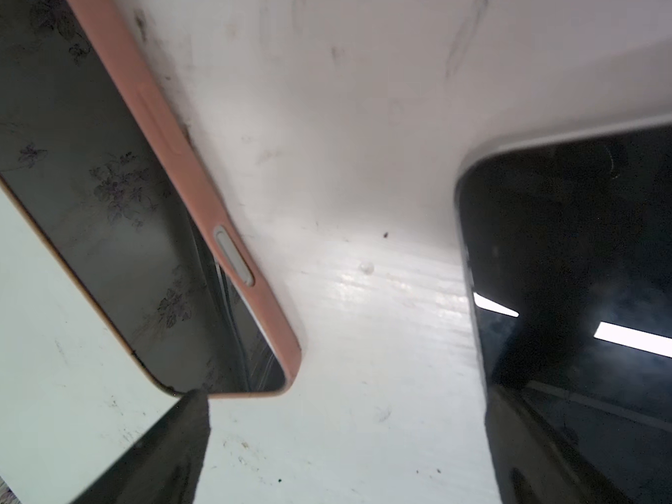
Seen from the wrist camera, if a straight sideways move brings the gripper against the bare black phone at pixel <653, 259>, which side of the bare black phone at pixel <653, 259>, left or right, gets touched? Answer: Left.
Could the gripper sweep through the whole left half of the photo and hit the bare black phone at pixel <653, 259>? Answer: No.
